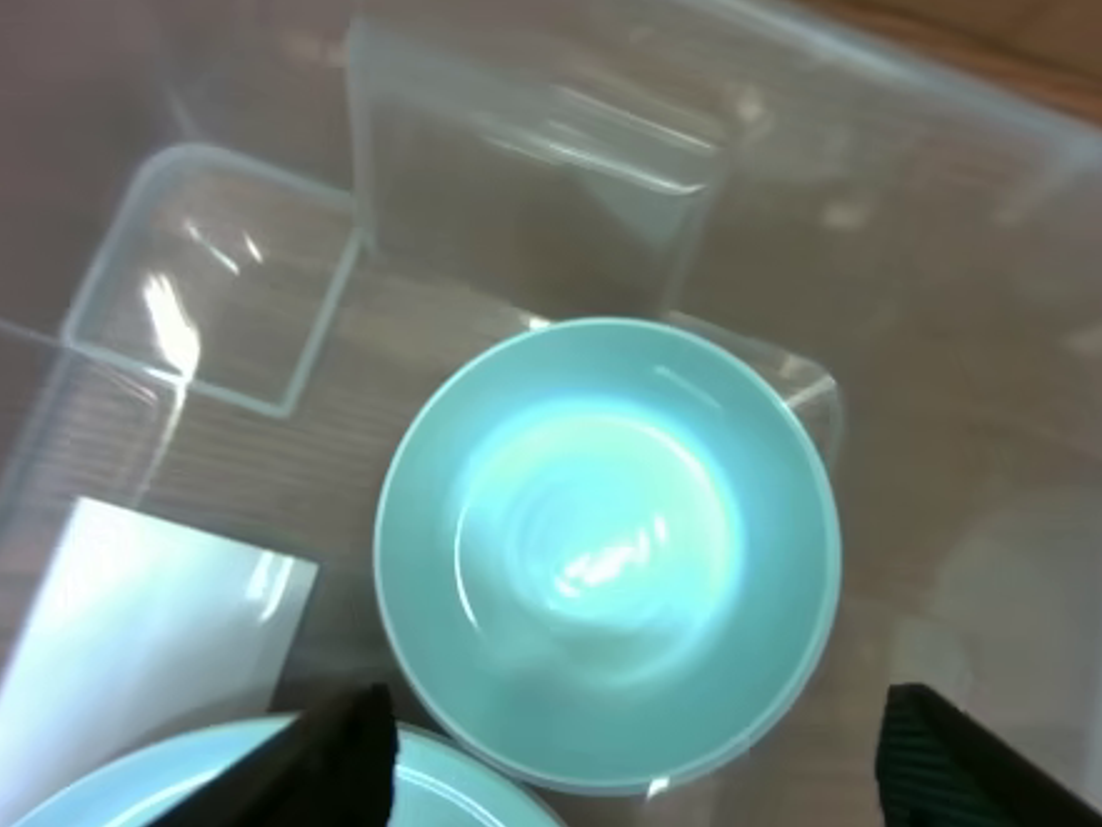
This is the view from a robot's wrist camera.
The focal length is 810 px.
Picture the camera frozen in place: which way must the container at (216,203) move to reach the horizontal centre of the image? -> right
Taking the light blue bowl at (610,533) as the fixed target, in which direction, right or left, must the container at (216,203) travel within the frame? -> right
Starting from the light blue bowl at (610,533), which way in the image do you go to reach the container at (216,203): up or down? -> up
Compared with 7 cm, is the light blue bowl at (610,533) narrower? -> no
